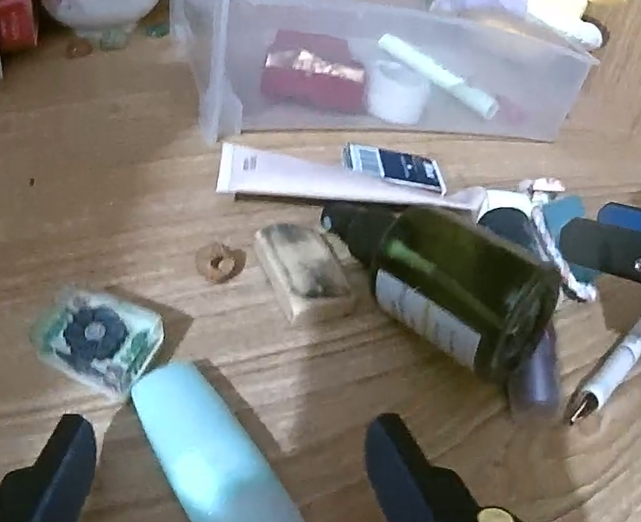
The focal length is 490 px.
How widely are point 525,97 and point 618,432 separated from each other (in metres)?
0.21

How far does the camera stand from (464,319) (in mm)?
133

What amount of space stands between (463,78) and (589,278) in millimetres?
130

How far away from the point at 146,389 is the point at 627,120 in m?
0.51

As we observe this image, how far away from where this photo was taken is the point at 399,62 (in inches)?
9.28

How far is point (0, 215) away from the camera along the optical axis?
0.17 m

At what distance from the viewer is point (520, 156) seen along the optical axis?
0.971 feet

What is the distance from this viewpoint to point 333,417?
14.3cm

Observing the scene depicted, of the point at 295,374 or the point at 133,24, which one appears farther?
the point at 133,24

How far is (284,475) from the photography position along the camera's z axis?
0.13m

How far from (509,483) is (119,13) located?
343 millimetres

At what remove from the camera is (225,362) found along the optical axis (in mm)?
149

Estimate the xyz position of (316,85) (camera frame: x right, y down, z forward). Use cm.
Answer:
(0.0, -8.7, 23.2)

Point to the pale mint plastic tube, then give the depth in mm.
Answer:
(223,484), 107 mm

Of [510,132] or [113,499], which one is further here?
[510,132]

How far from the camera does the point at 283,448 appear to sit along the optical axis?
0.436ft

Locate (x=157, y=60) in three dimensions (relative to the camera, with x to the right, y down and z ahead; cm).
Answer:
(-10.2, -13.5, 29.0)
